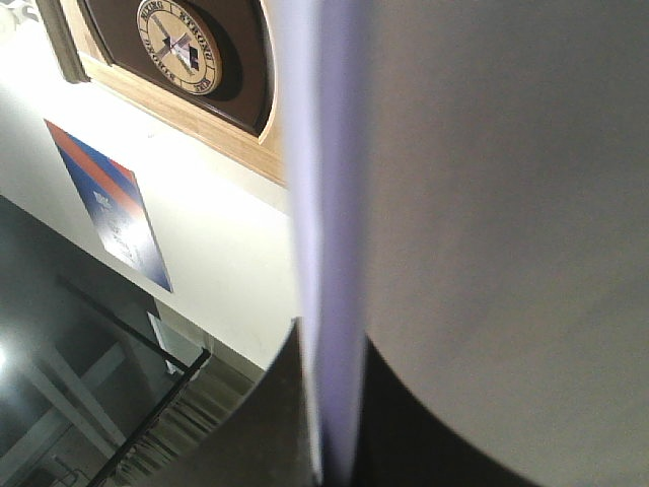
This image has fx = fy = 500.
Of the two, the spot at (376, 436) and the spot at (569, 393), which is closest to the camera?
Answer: Out of the spot at (376, 436) and the spot at (569, 393), closest to the camera is the spot at (376, 436).
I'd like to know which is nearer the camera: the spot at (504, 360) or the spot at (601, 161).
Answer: Between the spot at (504, 360) and the spot at (601, 161), the one that comes first in depth is the spot at (504, 360).
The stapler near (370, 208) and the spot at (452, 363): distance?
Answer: I'd need a view that shows the stapler, and this one doesn't.
